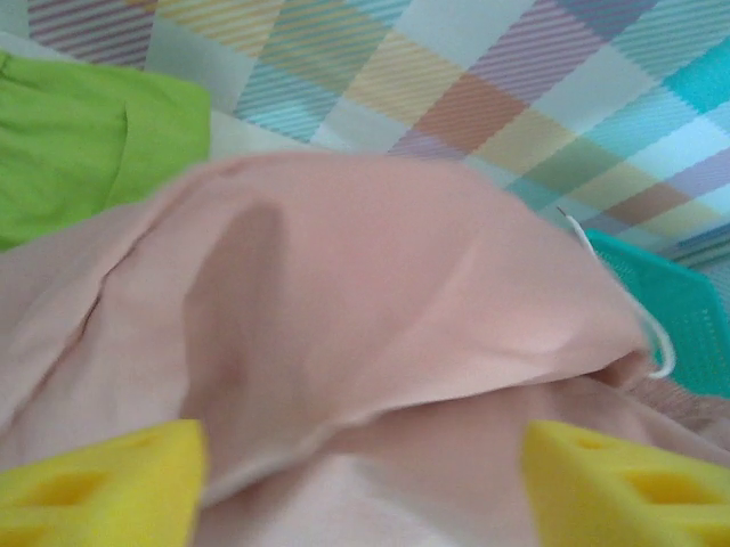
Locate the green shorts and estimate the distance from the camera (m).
(x=67, y=147), 0.313 meters
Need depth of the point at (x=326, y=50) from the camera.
0.398 meters
